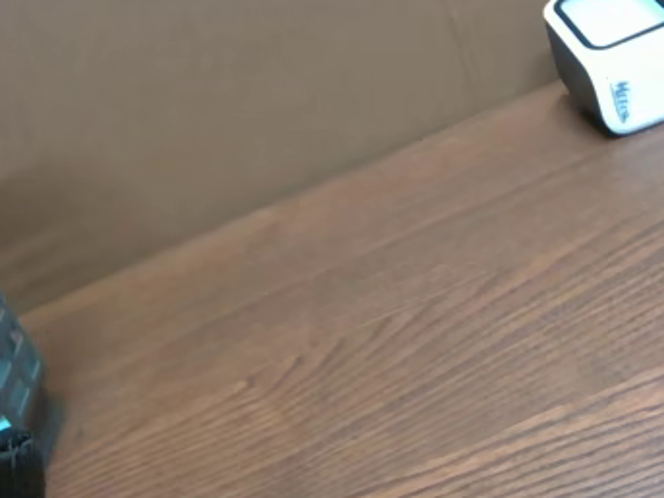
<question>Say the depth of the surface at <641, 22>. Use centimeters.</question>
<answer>46.1</answer>
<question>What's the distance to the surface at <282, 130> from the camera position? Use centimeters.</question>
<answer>62.0</answer>
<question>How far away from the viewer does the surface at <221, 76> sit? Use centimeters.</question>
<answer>59.3</answer>
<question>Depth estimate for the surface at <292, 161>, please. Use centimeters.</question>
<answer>63.5</answer>
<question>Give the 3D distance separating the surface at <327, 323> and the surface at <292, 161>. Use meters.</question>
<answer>0.250</answer>
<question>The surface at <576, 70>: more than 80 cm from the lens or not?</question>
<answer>no</answer>
